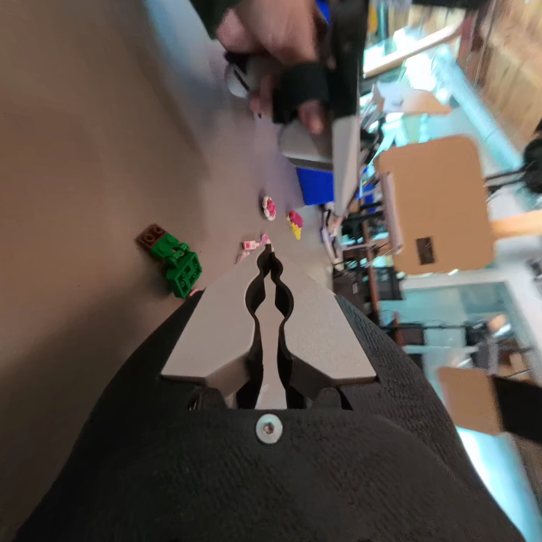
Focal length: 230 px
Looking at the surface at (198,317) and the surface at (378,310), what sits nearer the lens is the surface at (198,317).
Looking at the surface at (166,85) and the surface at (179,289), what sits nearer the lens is the surface at (179,289).
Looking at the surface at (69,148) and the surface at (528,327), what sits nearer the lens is the surface at (69,148).
